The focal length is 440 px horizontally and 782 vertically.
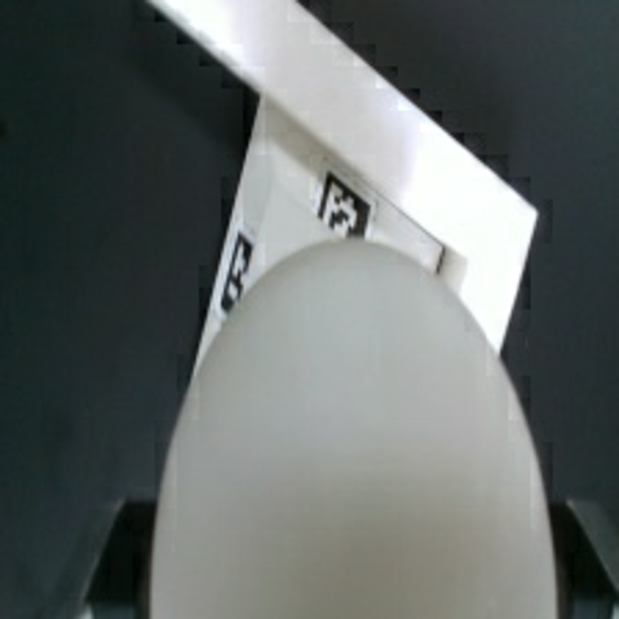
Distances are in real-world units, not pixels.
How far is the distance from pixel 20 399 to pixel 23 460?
0.63 inches

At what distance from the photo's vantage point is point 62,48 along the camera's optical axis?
185 millimetres

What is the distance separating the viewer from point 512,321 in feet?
0.65

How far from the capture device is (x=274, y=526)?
65 mm

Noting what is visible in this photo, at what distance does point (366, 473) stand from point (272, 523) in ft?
0.05

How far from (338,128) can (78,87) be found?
0.11 m

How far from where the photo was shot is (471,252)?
0.541 feet

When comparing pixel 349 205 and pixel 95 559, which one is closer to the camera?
pixel 95 559

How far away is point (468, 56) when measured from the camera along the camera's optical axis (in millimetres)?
189

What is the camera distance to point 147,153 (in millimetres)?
189

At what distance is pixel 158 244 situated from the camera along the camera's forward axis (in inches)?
7.59

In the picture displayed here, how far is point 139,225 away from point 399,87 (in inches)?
4.66

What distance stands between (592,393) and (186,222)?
0.624ft

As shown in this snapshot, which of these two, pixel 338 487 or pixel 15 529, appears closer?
pixel 338 487

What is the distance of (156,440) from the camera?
7.87 inches

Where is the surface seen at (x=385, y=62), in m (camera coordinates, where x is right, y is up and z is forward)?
(0.031, 0.059, 0.189)

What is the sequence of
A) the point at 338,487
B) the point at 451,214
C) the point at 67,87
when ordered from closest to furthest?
the point at 338,487, the point at 451,214, the point at 67,87

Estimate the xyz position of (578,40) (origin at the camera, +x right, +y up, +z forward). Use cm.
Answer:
(11.5, 6.5, 19.0)

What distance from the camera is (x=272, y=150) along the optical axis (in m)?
0.17

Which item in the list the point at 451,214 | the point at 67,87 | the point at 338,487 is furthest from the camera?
the point at 67,87

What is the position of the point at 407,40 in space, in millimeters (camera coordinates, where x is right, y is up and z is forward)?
(40, 64, 188)

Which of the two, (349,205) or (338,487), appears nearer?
(338,487)

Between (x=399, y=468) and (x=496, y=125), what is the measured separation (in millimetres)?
154
